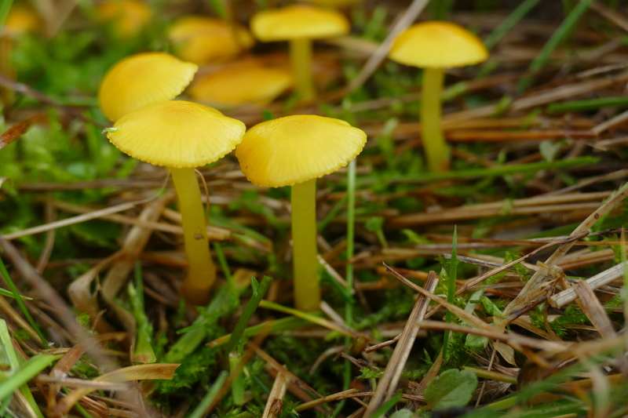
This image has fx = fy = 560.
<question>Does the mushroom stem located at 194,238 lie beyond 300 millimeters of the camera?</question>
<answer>no</answer>
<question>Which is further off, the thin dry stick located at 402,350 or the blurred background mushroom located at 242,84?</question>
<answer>the blurred background mushroom</answer>
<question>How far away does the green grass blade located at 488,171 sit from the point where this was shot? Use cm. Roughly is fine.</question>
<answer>16 centimeters</answer>
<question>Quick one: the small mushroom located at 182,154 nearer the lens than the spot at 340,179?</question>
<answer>yes</answer>
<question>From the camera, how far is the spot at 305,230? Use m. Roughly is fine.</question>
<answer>0.14 meters</answer>
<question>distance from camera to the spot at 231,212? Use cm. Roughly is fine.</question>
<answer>17 centimeters</answer>
